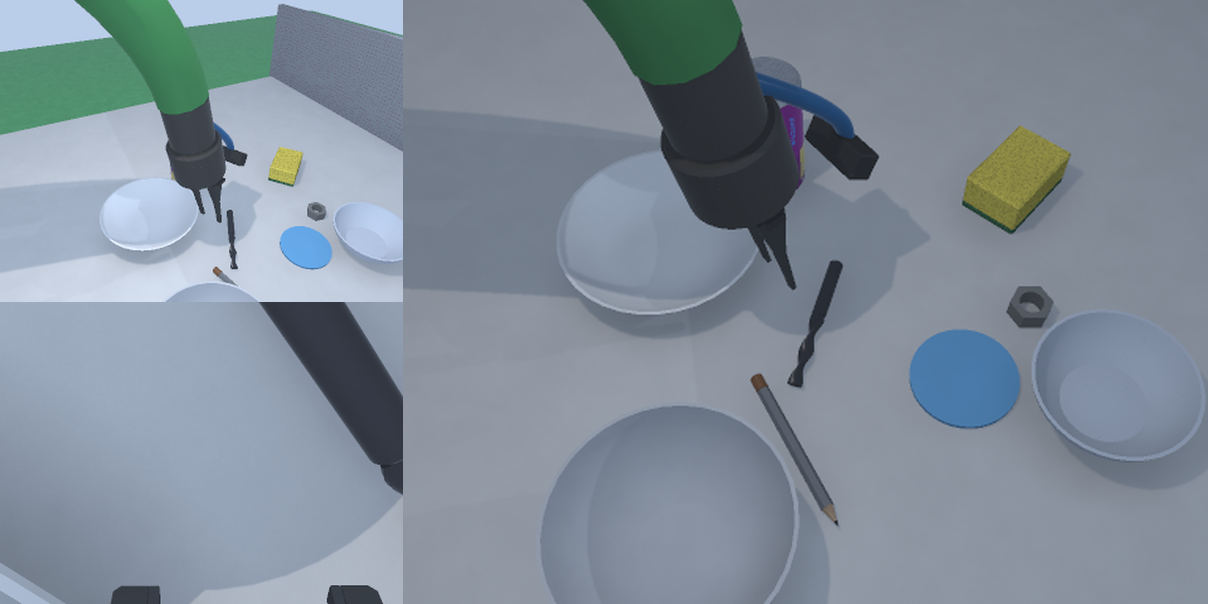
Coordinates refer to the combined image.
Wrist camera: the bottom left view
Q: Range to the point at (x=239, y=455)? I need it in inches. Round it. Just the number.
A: 5
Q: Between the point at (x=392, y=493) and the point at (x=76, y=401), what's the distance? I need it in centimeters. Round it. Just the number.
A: 8
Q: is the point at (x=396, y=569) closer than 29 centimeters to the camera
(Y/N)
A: Y
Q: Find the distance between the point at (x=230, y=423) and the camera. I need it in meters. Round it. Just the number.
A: 0.13
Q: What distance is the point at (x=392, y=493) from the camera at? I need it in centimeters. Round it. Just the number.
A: 14
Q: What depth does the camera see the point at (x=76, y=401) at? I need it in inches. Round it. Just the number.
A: 5
